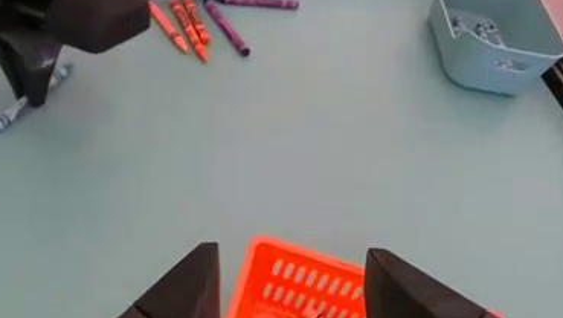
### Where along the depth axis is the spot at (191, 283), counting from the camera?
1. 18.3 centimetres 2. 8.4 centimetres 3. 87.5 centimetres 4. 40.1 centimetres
2

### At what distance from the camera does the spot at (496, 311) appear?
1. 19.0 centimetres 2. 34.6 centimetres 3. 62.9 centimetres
2

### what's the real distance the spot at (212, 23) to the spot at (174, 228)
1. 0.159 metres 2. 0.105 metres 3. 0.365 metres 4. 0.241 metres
4

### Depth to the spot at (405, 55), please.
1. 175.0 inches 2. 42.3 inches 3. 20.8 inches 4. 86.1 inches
3

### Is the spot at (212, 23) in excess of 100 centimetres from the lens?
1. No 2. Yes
1

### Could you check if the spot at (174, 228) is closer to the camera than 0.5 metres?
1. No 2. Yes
2

